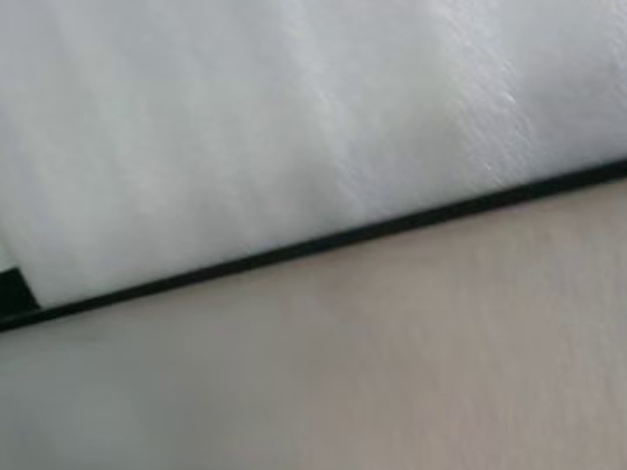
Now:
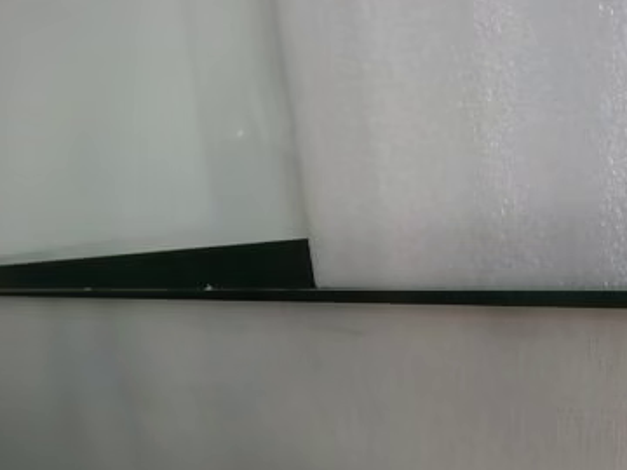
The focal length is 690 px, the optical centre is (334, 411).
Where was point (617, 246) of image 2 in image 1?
[244, 216]
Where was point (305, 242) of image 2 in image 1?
[17, 270]
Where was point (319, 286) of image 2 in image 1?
[43, 306]
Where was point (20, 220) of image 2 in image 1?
out of view
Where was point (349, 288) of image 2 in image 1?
[65, 302]
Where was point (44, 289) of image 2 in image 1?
out of view
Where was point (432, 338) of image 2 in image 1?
[153, 327]
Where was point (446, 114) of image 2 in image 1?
[80, 130]
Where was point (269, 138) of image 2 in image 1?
out of view
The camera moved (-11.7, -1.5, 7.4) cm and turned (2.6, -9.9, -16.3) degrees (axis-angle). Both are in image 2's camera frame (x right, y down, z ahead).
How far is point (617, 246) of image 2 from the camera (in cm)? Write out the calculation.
Match in image 1: (244, 216)
Lens distortion: small
Without the rotation = (244, 216) rotated by (-2.6, 9.9, 16.3) degrees = (416, 249)
Disparity in x = 416 - 617 = -201 px
Pixels from centre = 416 - 334 = 82 px
Depth = (focal length * move right - pixels from centre * move ahead) / disparity = (690 * (-11.7) - 82 * 7.4) / (-201) = (-8073 - 606.8) / (-201) = -8679.8 / (-201) = 43.2 cm
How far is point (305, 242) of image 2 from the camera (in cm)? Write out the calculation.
Match in image 1: (17, 270)
Lens distortion: small
Without the rotation = (17, 270) rotated by (-2.6, 9.9, 16.3) degrees = (196, 247)
Disparity in x = 196 - 305 = -109 px
Pixels from centre = 196 - 334 = -138 px
Depth = (focal length * move right - pixels from centre * move ahead) / disparity = (690 * (-11.7) - (-138) * 7.4) / (-109) = (-8073 - (-1021.2)) / (-109) = -7051.8 / (-109) = 64.7 cm
